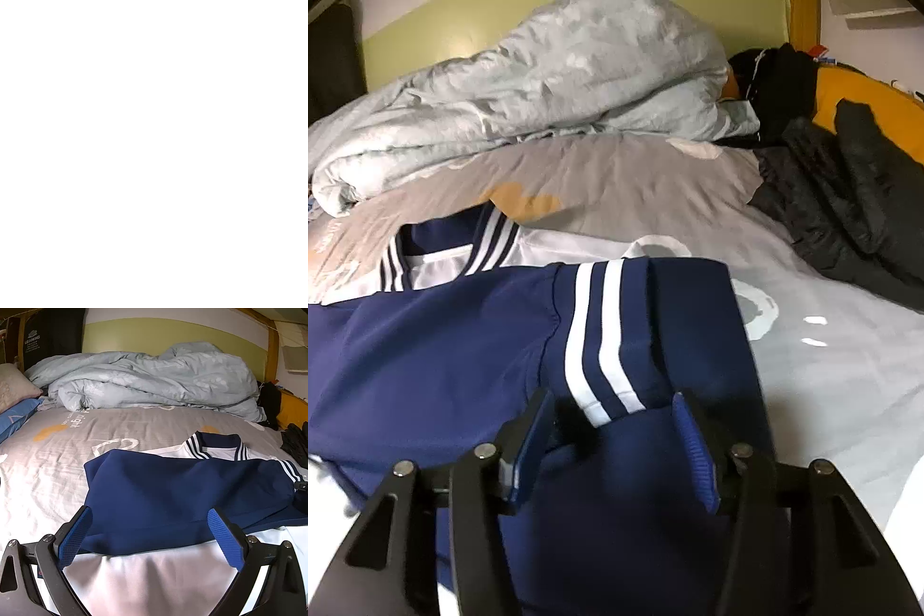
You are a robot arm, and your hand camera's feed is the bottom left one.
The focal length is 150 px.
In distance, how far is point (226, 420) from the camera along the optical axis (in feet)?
1.854

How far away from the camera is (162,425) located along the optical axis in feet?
1.526

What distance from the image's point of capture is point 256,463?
11.66 inches

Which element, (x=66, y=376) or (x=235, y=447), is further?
(x=66, y=376)

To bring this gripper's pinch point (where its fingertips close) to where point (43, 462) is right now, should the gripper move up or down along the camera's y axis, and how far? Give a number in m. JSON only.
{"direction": "up", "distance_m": 0.039}

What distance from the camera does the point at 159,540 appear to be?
14.4 cm

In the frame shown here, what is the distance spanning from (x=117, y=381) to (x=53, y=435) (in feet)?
1.063

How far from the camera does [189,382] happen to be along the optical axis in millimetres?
587

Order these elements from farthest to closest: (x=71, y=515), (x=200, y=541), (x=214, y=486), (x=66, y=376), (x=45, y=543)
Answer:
1. (x=66, y=376)
2. (x=214, y=486)
3. (x=71, y=515)
4. (x=200, y=541)
5. (x=45, y=543)

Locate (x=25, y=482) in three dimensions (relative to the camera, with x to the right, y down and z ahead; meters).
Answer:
(-0.282, 0.042, 0.222)

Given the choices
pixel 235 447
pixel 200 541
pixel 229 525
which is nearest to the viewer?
pixel 229 525

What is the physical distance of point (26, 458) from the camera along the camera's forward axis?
0.285 meters

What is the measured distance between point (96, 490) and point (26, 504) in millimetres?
155

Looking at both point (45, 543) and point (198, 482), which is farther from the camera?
point (198, 482)

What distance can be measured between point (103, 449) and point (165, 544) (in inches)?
11.12

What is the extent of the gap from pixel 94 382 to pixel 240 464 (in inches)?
23.74

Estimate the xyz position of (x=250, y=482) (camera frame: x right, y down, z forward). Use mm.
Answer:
(202, 41, 253)

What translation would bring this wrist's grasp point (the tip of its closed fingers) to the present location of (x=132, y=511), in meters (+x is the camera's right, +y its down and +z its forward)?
(-0.023, 0.027, 0.055)

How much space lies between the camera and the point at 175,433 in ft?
1.399

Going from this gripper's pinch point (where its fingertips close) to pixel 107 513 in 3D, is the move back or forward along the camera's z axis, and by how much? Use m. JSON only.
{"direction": "forward", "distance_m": 0.047}

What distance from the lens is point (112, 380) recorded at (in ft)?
1.679

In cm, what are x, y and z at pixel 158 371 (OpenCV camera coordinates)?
(2.5, -43.0, 59.5)

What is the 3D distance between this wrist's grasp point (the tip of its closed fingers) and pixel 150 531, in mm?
43

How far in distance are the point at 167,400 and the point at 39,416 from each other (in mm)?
631

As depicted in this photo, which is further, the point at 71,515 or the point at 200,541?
the point at 71,515

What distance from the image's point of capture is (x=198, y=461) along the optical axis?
0.300 meters

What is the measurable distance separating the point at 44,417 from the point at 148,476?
0.620m
